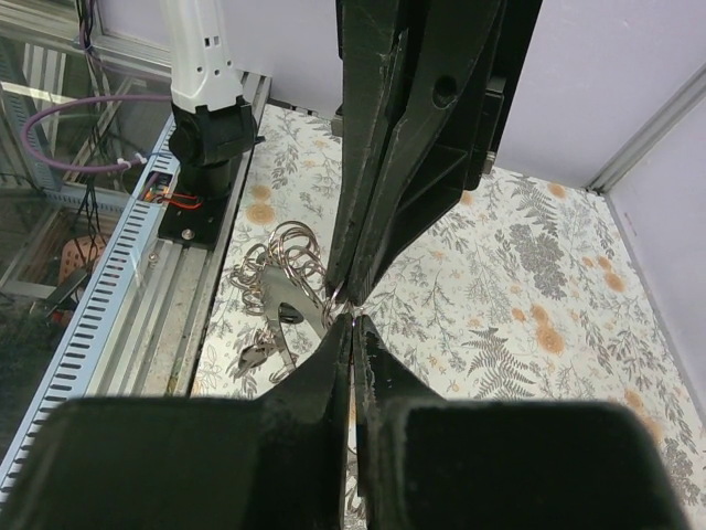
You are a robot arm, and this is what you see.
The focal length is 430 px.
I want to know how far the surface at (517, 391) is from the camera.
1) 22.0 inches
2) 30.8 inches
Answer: 1
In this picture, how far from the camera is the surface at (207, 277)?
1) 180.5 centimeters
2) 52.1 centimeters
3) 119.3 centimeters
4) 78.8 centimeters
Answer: 2
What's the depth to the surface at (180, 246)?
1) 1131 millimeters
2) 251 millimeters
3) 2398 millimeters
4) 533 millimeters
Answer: 4
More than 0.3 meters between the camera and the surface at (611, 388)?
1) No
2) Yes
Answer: 2
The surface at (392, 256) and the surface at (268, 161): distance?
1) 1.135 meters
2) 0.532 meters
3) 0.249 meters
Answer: 2
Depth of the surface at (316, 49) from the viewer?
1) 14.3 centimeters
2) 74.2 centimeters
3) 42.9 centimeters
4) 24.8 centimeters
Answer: 2
